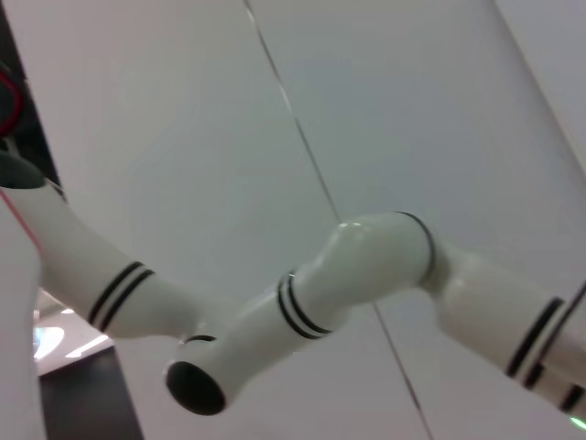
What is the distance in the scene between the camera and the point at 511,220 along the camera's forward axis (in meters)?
0.80

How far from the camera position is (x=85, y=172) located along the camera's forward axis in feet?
3.26

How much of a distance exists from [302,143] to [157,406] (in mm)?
505

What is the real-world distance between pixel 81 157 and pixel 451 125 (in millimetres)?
641

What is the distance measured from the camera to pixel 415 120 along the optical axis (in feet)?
2.76

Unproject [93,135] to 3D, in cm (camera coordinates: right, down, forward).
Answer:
(-36.8, -15.5, 100.2)

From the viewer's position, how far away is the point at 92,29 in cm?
103.7

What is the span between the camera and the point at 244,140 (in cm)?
91.7

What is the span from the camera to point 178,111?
3.136ft

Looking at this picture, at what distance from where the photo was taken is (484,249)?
80.3 cm

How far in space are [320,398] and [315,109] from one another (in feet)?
1.50

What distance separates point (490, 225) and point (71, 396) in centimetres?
161.0

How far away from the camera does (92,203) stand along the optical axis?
981 mm

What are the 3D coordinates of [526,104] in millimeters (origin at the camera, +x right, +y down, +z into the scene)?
(325, -166, 799)

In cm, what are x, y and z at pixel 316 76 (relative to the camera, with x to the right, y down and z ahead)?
(2.8, -23.2, 89.1)

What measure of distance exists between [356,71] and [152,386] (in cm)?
62.2

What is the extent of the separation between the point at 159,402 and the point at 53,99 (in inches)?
22.98

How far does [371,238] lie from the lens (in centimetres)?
50.0
